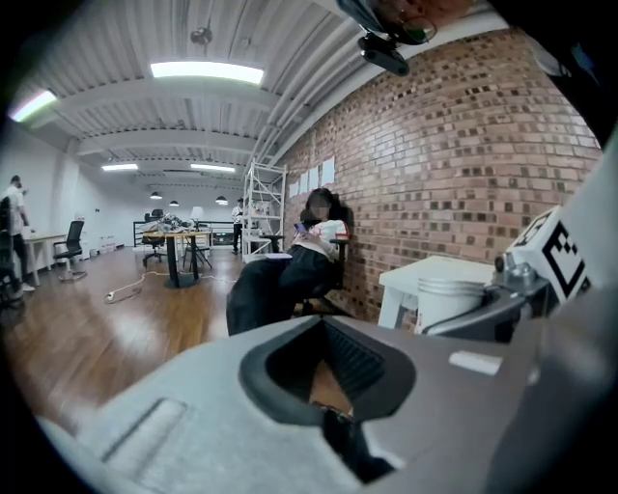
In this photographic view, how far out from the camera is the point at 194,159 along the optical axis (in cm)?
319.5

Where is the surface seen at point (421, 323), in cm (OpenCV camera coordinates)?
(10.5, 7.9, 11.4)

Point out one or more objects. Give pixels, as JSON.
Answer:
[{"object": "cups", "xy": [451, 301]}]

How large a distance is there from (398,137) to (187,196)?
17.205 ft

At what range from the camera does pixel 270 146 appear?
100.26 inches

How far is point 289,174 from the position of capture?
231.3 centimetres

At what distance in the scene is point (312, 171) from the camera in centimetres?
169.4

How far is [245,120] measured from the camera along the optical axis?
2.122 meters

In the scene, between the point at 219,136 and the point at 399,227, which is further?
the point at 219,136

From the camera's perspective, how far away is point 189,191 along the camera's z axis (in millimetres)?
3463

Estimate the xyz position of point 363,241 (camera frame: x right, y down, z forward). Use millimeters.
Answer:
(376, -21, 1096)

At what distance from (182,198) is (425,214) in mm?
5519

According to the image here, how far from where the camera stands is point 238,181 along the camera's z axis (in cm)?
423.5

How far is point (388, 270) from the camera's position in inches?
36.05

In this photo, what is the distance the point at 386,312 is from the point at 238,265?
2.927 metres

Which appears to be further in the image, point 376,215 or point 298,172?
point 298,172

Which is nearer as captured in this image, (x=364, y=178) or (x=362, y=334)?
(x=362, y=334)

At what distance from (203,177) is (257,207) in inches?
124.86
